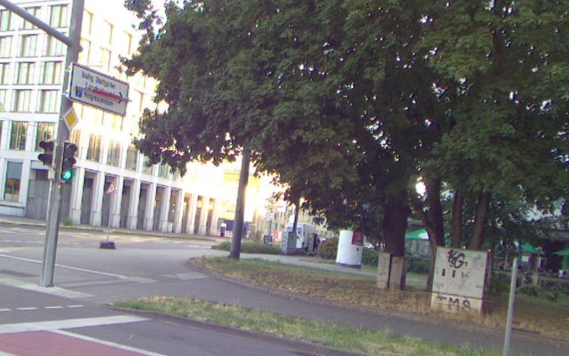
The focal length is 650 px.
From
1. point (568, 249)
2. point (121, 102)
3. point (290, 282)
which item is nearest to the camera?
point (121, 102)

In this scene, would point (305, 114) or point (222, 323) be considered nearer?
point (222, 323)

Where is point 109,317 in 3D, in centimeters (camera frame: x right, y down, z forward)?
(-306, 235, 1103)

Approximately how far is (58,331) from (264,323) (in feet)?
14.2

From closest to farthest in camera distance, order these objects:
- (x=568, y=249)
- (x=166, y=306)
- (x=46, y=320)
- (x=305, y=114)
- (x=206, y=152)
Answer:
(x=46, y=320) < (x=166, y=306) < (x=305, y=114) < (x=206, y=152) < (x=568, y=249)

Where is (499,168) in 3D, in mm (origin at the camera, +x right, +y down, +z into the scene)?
(3931, -133, 13259)

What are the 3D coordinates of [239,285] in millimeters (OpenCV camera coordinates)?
(-1326, 3008, 18942)

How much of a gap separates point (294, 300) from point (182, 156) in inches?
206

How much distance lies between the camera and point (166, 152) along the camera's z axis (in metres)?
18.8

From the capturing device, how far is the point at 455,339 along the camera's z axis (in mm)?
13862

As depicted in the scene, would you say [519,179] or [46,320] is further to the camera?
[519,179]

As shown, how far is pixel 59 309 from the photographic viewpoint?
11.0m

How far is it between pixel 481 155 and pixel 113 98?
7.85m

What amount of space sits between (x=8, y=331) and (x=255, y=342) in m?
4.23

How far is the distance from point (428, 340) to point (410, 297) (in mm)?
5317

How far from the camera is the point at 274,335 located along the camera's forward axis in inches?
437

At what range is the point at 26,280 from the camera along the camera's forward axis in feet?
47.8

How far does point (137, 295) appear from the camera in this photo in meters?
14.3

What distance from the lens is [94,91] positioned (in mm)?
14186

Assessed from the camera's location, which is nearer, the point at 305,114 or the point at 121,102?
the point at 305,114

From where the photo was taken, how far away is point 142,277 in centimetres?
1785

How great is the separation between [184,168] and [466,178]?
737 cm

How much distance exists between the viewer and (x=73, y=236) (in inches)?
1410
